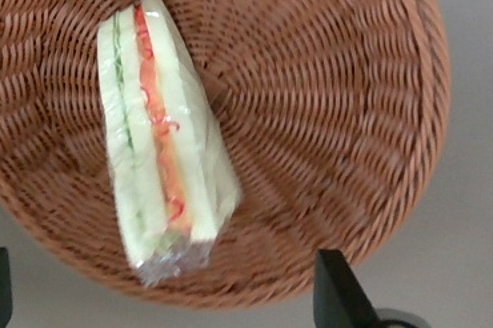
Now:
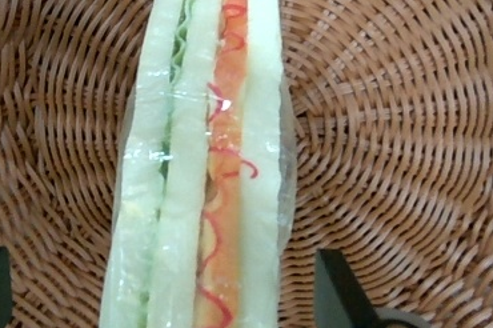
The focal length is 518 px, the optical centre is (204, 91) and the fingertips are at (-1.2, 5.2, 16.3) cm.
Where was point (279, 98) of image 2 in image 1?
[180, 80]
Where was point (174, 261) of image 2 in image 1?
[147, 190]
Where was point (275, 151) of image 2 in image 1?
[186, 110]
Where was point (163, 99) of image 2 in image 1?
[118, 104]
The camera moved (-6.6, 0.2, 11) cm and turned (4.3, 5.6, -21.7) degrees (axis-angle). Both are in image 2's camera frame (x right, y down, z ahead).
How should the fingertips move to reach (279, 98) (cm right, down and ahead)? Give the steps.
Match in image 1: (180, 80)
Lens distortion: small
With the camera's turn undone = (180, 80) rotated by (-4.3, -5.6, 21.7) degrees = (129, 100)
Shift in x = 129 − 279 = -150 px
Pixels from centre = 129 − 204 = -75 px
Depth = (focal length × move right − pixels from centre × move ahead) / shift = (518 × (-6.6) − (-75) × 11) / (-150) = (-3418.8 − (-825)) / (-150) = -2593.8 / (-150) = 17.3 cm
Right of the camera = (x − centre x) × depth / focal length = (279 − 204) × 17.3 / 518 = 2.5 cm
Down from the camera = (y − centre y) × depth / focal length = (98 − 91) × 17.3 / 518 = 0.2 cm
From the fingertips = (right, down, depth) − fingertips = (2.5, 0.2, 17.3) − (-1.2, 5.2, 16.3) = (3.7, -5.0, 1.0) cm
Between the fingers? no
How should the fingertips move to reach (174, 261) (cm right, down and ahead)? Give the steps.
Match in image 1: (147, 190)
Lens distortion: small
With the camera's turn undone = (147, 190) rotated by (-4.3, -5.6, 21.7) degrees = (53, 193)
Shift in x = 53 − 174 = -121 px
Pixels from centre = 53 − 204 = -151 px
Depth = (focal length × move right − pixels from centre × move ahead) / shift = (518 × (-6.6) − (-151) × 11) / (-121) = (-3418.8 − (-1661)) / (-121) = -1757.8 / (-121) = 14.5 cm
Right of the camera = (x − centre x) × depth / focal length = (174 − 204) × 14.5 / 518 = -0.8 cm
Down from the camera = (y − centre y) × depth / focal length = (261 − 91) × 14.5 / 518 = 4.8 cm
From the fingertips = (right, down, depth) − fingertips = (-0.8, 4.8, 14.5) − (-1.2, 5.2, 16.3) = (0.4, -0.4, -1.8) cm
Between the fingers? yes
